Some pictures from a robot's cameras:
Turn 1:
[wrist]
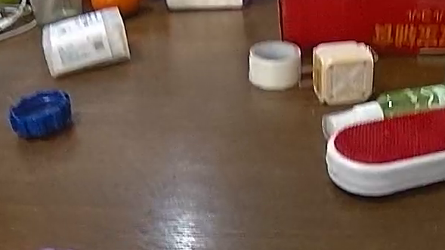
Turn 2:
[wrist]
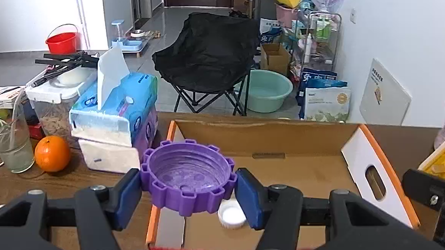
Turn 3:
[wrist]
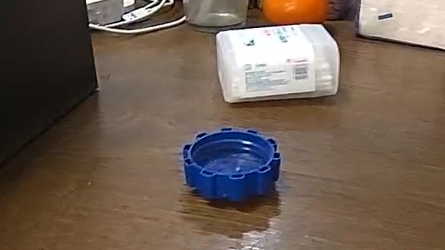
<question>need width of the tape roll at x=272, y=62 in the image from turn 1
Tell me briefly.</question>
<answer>Maybe 4.5 cm.</answer>
